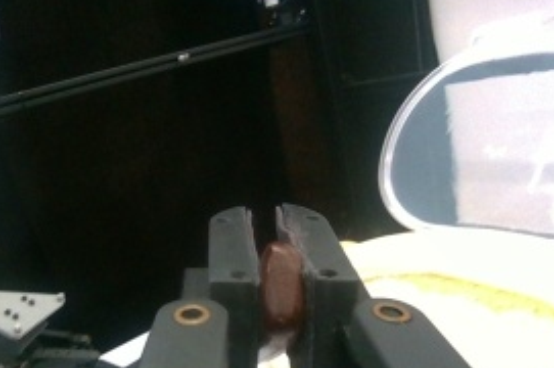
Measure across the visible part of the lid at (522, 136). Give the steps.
True size ≈ 11.9 cm
Opposite edges: (513, 229), (533, 32)
Size in the image = √((533 - 513)² + (229 - 32)²) = 198 px
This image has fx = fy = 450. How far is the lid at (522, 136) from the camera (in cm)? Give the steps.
Distance = focal length × true size / size in the image = 450 × 11.9 / 198 = 27.0 cm
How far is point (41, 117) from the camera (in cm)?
115.7
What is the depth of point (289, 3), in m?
1.448
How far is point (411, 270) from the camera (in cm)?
31.6
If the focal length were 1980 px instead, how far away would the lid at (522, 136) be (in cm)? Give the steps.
Distance = focal length × true size / size in the image = 1980 × 11.9 / 198 = 119.0 cm
